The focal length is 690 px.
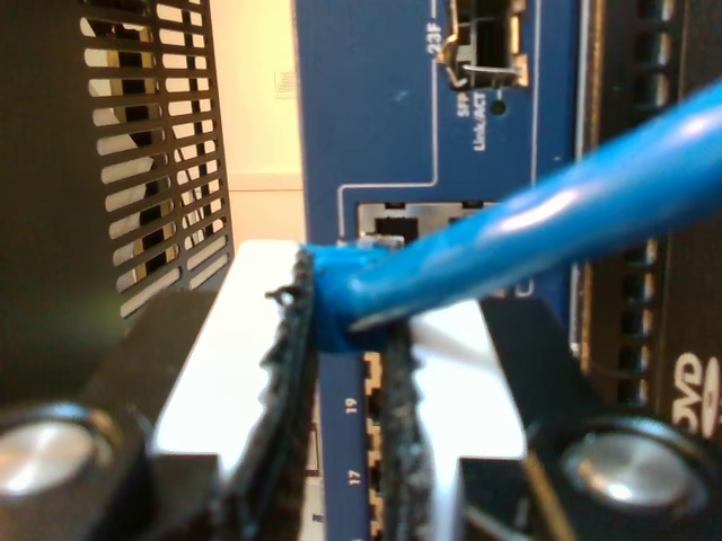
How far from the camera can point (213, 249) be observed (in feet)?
1.688

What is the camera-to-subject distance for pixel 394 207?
0.124 metres

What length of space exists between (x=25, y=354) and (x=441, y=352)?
0.860 ft

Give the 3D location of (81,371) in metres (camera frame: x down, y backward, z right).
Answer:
(0.050, -0.333, -0.138)

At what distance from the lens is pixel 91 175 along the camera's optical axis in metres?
0.349

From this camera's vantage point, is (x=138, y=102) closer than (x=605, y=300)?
No

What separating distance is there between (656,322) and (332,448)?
0.066 m

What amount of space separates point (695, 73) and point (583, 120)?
0.67 inches

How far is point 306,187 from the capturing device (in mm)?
125

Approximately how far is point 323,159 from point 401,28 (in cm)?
2.6

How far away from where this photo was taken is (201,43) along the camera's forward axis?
1.679 feet

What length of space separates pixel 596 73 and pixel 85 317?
0.970ft

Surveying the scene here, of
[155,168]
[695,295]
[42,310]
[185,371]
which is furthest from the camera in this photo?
[155,168]

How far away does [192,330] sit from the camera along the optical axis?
0.274ft

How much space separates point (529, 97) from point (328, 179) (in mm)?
37

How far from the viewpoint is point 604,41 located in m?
0.103

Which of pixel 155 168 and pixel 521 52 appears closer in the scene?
pixel 521 52

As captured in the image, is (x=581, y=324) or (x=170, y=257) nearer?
(x=581, y=324)

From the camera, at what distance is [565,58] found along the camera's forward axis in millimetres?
113

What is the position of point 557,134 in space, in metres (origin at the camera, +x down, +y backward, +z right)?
(-0.022, -0.116, 0.032)

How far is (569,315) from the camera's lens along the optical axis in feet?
0.393

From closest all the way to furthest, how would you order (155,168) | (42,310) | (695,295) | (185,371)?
(185,371) → (695,295) → (42,310) → (155,168)

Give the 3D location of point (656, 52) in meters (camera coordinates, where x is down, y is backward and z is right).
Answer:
(-0.032, -0.103, 0.043)
